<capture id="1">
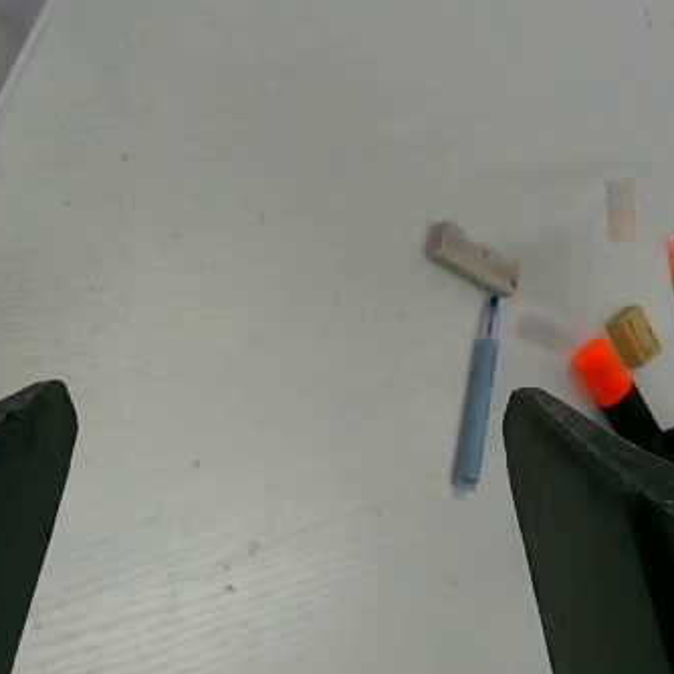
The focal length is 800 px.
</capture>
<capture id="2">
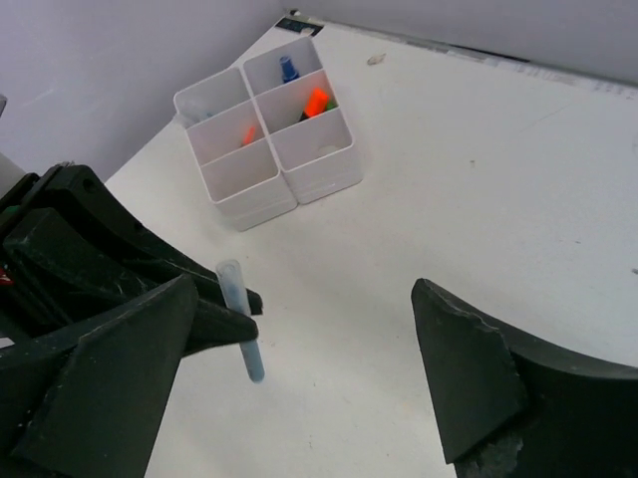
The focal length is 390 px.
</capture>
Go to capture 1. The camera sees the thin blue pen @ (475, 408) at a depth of 0.412 meters.
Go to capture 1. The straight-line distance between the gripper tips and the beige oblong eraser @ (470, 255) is 0.291 meters.
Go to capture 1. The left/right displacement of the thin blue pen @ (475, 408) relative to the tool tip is 0.088 meters right.
